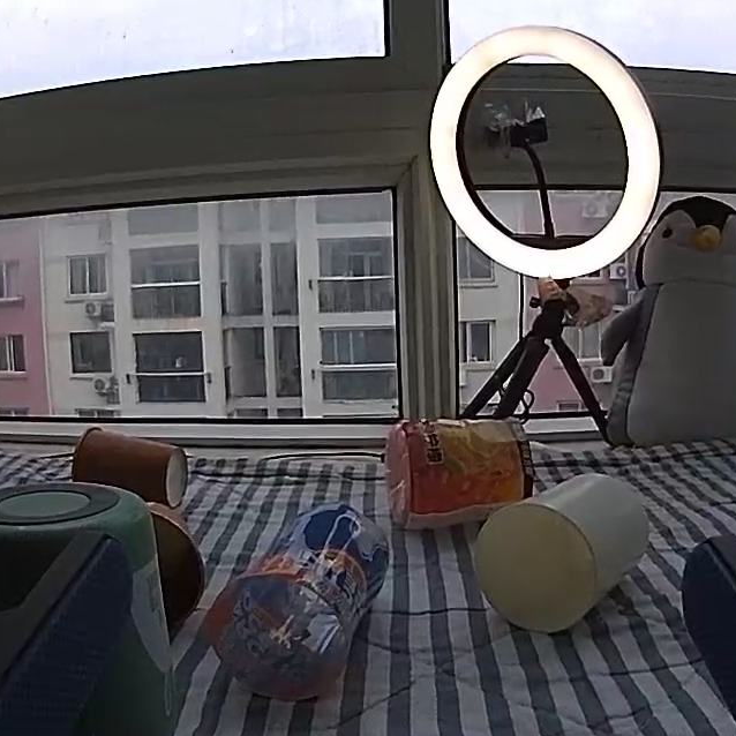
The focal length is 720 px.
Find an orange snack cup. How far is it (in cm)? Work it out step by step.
Position in the image: (459, 470)
Edges: (452, 421), (462, 522)
Size in pixels = sqrt((462 - 452)^2 + (522 - 421)^2) = 101 px
Real size: about 7.7 cm
Depth = focal length * real size / size in pixels = 720 * 7.7 / 101 = 54.9 cm
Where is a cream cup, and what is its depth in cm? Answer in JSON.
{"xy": [562, 550], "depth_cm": 35.8}
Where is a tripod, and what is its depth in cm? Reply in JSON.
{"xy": [543, 160], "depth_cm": 78.3}
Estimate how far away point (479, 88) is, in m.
0.731
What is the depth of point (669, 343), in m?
0.763
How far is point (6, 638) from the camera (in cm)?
7.7
